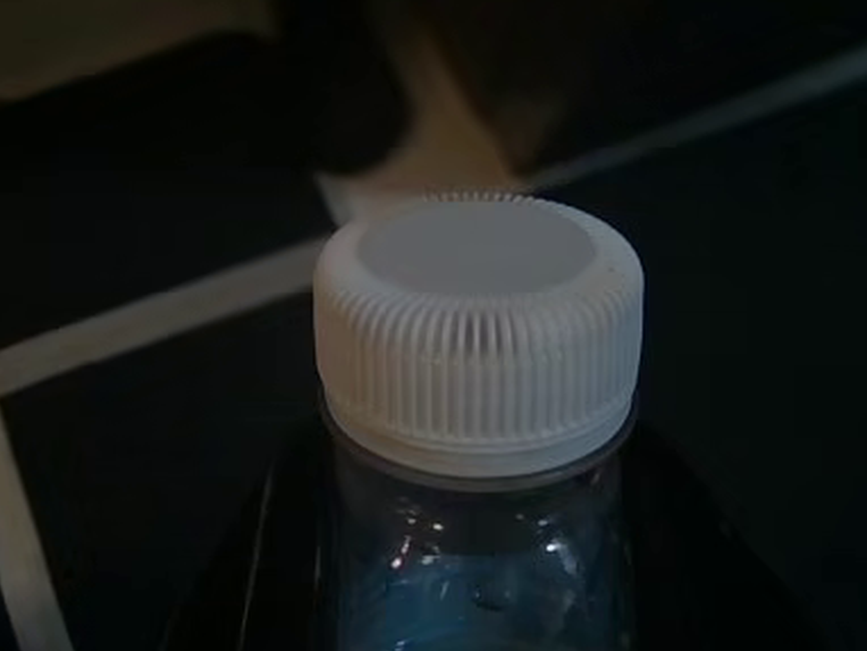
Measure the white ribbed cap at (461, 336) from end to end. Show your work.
Actual size: about 2.8 cm
Edges: (316, 336), (641, 336)
Size in pixels = 641 - 316 = 325 px
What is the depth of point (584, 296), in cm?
7.2
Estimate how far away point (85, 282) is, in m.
0.580
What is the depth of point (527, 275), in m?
0.074
